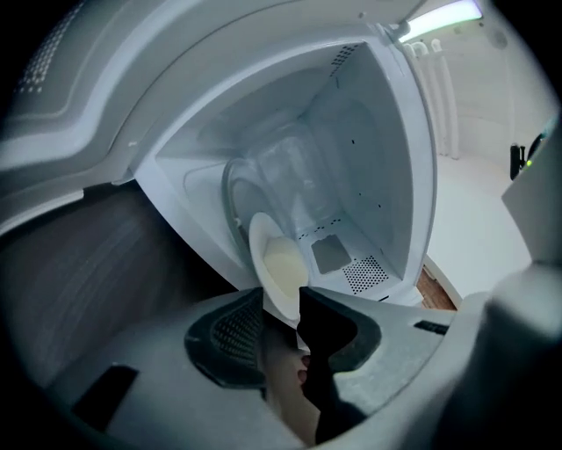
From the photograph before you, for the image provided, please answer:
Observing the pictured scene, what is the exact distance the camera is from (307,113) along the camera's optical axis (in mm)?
221

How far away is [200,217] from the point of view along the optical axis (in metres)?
0.104

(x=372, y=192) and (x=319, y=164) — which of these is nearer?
(x=372, y=192)

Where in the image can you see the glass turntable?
(262, 171)

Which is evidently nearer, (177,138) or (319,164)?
(177,138)

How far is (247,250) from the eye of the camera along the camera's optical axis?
0.149 meters

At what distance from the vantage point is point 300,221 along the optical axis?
39.6 cm

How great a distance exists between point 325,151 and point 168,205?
1.003ft

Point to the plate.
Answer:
[279,263]

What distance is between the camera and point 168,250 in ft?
0.333

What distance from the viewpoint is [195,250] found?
0.367 ft

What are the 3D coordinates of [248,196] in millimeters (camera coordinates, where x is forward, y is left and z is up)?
(210, 54, 45)

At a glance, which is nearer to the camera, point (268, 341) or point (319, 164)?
point (268, 341)

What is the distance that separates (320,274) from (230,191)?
221 mm

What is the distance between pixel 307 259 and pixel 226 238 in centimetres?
22.1

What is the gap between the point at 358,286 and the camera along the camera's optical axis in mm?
193

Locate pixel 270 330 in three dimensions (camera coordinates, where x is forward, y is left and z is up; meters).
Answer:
(0.177, 0.019, -0.169)

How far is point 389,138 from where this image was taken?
8.6 centimetres

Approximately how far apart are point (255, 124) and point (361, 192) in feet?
0.770
